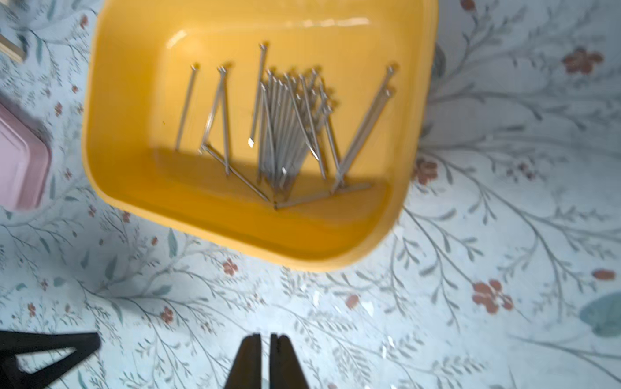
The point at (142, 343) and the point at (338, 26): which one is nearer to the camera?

point at (338, 26)

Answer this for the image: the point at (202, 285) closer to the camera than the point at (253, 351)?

no

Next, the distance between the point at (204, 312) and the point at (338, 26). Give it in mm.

248

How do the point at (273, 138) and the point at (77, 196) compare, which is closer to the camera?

point at (273, 138)

